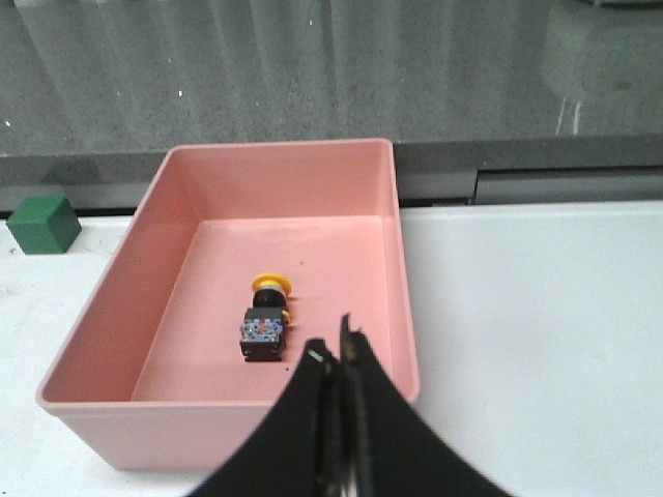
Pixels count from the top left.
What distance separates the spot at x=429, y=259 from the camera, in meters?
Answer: 0.540
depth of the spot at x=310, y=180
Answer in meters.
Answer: 0.568
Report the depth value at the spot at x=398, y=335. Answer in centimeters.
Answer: 39.5
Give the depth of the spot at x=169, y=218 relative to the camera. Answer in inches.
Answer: 20.7
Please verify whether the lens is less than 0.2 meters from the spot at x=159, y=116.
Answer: no
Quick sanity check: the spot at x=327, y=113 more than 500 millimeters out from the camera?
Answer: yes
